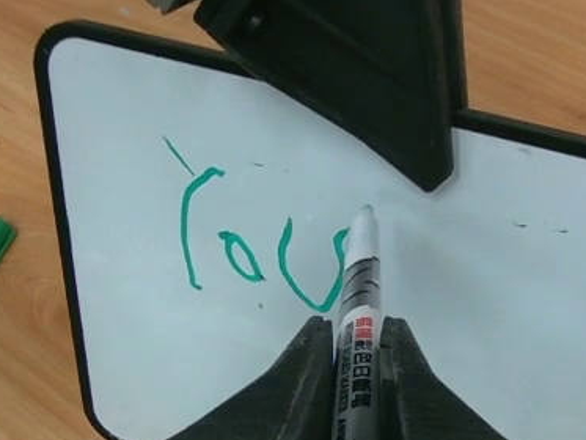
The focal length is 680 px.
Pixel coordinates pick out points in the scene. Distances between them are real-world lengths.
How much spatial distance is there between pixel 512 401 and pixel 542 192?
86 millimetres

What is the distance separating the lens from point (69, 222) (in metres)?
0.281

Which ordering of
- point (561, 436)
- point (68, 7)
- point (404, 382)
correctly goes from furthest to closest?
point (68, 7), point (561, 436), point (404, 382)

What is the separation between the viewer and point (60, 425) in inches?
14.95

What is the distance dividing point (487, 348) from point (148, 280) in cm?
13.5

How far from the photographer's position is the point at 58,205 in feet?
0.907

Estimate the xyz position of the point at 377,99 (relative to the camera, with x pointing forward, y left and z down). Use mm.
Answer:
(193, -25, -34)

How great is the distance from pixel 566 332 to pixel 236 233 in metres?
0.121

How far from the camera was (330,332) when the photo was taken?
135 mm

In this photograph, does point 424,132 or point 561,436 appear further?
point 561,436

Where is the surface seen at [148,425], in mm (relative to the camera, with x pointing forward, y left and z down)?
(324, 66, 96)

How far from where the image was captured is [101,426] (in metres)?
0.339

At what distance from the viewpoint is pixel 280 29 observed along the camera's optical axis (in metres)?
0.188

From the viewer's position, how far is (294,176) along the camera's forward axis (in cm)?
22.9

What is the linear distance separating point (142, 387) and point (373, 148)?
0.172m

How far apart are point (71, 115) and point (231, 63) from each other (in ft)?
0.228

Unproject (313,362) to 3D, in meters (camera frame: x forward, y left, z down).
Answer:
(0.115, -0.004, 0.024)

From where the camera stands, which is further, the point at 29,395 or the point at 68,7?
the point at 68,7

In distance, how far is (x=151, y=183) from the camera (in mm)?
254

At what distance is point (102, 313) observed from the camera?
0.298 metres

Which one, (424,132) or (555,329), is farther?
(555,329)

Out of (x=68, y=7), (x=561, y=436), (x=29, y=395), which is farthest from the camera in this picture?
(x=68, y=7)

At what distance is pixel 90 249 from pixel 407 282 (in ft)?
0.429
